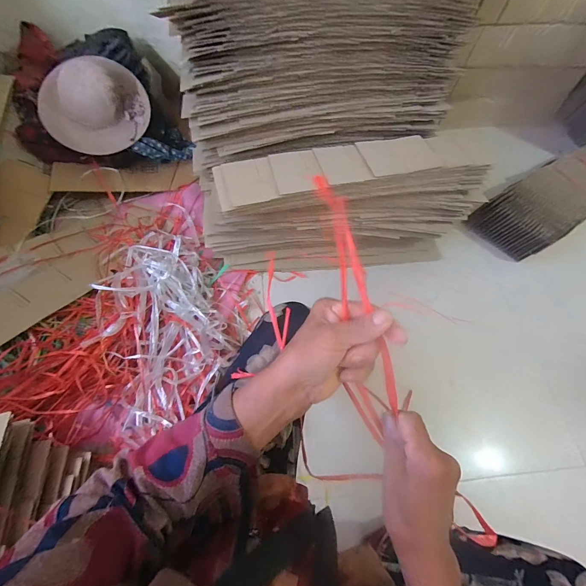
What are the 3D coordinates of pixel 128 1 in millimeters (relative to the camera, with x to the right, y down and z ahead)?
(-571, -1013, 1069)

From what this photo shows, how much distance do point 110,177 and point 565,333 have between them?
155.4cm

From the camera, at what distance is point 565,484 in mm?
804

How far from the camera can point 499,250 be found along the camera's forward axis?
3.629 feet

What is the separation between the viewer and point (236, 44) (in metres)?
0.726

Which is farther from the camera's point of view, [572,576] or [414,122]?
[414,122]

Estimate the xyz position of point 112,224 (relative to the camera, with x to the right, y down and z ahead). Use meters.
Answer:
(-0.584, -0.224, 1.011)

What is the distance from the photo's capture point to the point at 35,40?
1.008 m

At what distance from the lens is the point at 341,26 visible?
0.733 m

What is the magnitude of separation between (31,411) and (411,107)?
1185 mm

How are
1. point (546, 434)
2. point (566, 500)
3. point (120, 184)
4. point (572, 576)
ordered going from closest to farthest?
point (572, 576) → point (566, 500) → point (546, 434) → point (120, 184)

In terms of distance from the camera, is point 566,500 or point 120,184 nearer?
point 566,500

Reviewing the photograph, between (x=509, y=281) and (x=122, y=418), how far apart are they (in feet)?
4.066

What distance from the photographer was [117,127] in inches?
38.33

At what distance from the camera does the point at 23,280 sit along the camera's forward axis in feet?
2.521

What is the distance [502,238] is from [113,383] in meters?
1.237

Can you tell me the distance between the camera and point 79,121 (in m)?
0.905

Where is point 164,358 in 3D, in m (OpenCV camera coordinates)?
(-0.307, 0.154, 0.751)

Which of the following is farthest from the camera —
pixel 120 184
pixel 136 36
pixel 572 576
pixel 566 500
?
pixel 136 36

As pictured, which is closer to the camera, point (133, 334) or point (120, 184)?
point (133, 334)

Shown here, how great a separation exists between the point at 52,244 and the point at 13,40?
3.285ft

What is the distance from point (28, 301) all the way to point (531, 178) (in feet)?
4.939

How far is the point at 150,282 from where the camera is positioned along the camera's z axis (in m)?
0.814
